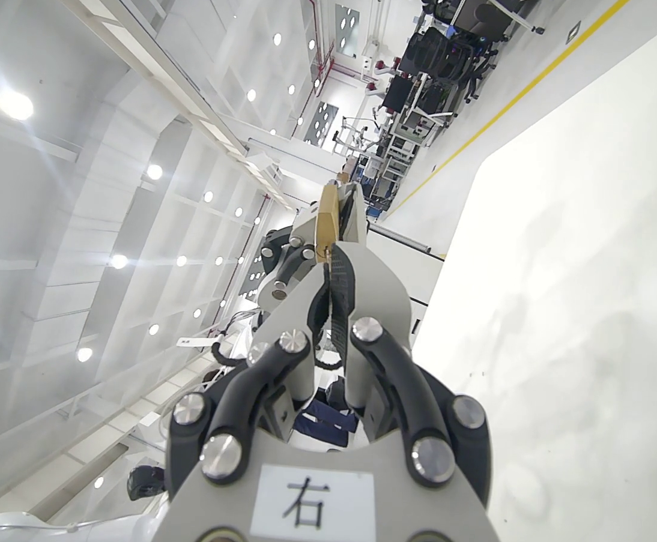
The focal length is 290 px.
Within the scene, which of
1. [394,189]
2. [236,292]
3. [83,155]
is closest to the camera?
[83,155]

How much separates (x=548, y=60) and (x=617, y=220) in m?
2.662

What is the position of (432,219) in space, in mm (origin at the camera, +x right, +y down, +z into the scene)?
(1265, -631, 3444)

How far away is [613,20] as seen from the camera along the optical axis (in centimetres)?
129.5

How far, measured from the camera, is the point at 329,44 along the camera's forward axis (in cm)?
627.3

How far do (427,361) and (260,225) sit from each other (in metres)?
6.843

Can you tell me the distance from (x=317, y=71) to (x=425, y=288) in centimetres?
652.4

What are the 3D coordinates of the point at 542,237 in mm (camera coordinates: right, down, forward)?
(225, -35, 297)

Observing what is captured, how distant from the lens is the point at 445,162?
3746 millimetres

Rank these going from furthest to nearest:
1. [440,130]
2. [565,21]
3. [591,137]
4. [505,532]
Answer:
[440,130]
[565,21]
[591,137]
[505,532]

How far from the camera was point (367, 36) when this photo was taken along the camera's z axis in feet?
19.437

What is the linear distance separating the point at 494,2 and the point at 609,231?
321.9 centimetres

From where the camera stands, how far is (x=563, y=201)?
0.281 meters

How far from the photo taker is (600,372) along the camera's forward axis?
0.188 metres

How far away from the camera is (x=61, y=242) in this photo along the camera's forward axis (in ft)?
10.580

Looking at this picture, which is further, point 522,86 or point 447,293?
point 522,86

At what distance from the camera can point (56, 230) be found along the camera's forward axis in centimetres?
321.8

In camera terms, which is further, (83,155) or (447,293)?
(83,155)

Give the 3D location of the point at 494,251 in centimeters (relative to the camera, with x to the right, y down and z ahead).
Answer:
(22.3, -2.7, 38.2)

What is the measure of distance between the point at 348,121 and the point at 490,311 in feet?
22.921

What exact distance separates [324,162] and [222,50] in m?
2.393

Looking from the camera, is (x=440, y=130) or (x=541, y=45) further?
(x=440, y=130)

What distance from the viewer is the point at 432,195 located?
3849 millimetres
